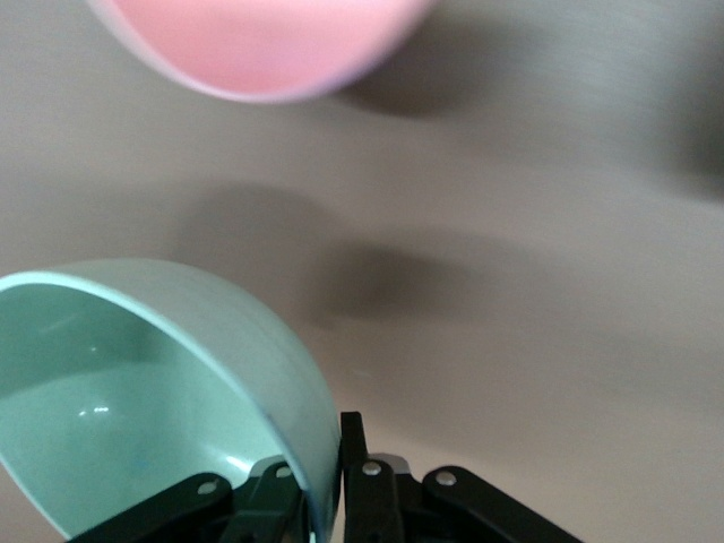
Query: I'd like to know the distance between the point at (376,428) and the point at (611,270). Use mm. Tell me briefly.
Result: Approximately 161 millimeters.
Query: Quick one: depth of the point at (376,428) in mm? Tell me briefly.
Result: 270 millimeters, roughly.
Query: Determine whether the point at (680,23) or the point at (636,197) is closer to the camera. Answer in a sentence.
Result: Pretty sure it's the point at (680,23).
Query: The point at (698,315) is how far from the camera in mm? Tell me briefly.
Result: Looks like 190 millimeters.
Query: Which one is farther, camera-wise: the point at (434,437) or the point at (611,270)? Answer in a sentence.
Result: It's the point at (434,437).
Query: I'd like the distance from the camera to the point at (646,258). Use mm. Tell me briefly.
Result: 186 millimeters, roughly.
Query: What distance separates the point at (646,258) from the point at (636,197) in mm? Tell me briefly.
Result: Straight line: 28 millimeters.
